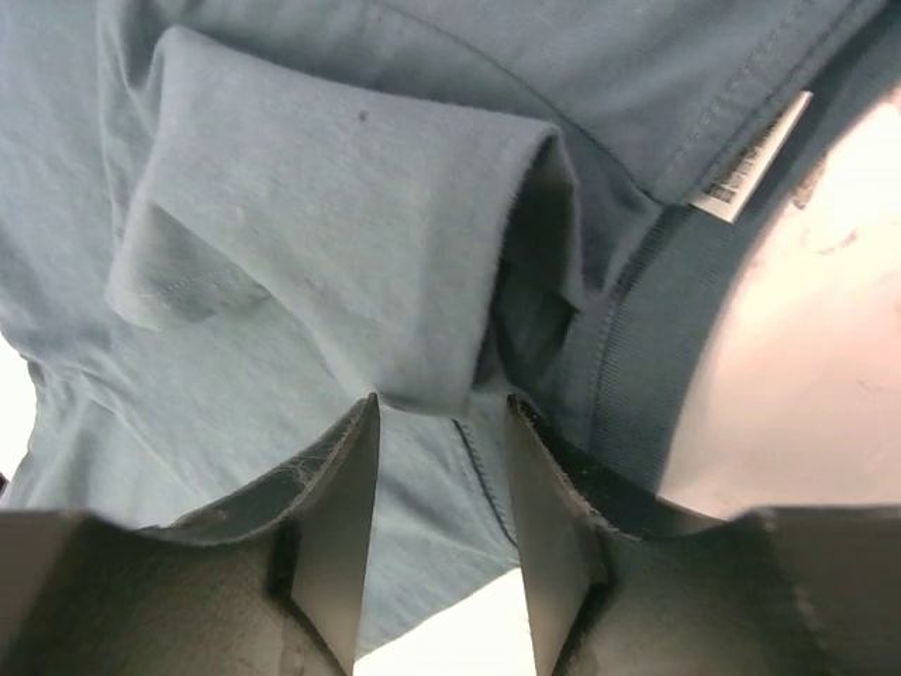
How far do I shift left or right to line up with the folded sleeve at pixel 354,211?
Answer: That's 0.7 inches left.
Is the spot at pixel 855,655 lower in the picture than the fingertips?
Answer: Yes.
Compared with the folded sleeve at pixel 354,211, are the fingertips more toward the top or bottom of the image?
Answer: The fingertips are closer to the bottom edge than the folded sleeve at pixel 354,211.
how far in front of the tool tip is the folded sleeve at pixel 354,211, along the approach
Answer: Around 0.5 inches forward.
